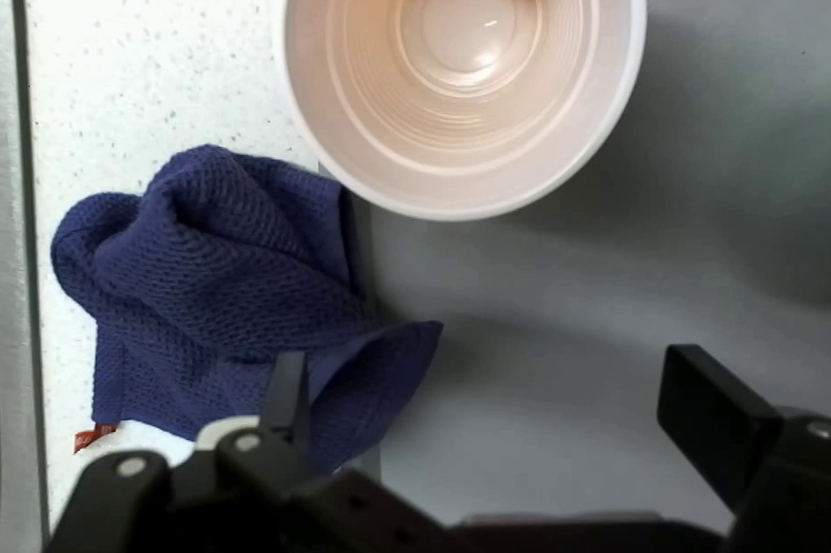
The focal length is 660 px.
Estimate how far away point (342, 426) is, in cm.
30.1
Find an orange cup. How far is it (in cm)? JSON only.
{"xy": [464, 147], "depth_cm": 22.6}
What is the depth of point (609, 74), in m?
0.174
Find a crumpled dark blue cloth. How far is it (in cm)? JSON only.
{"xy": [213, 262], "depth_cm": 25.2}
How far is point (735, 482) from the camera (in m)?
0.130
